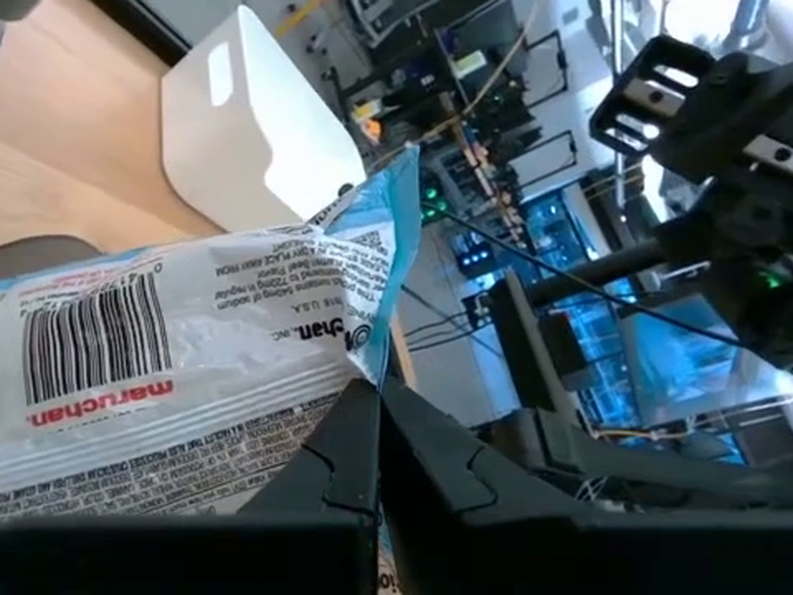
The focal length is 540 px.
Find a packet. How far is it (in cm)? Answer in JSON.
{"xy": [111, 385], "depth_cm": 10.6}
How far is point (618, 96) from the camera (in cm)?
27.0
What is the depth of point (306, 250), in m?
0.11
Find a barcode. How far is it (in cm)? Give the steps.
Location: (93, 341)
Edges: (24, 354), (163, 318)
Size in the image = sqrt((163 - 24)^2 + (354 - 318)^2) = 144 px
Actual size ≈ 2.9 cm
Depth = focal length * actual size / size in the image = 540 * 2.9 / 144 = 10.9 cm
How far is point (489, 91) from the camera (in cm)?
460.4
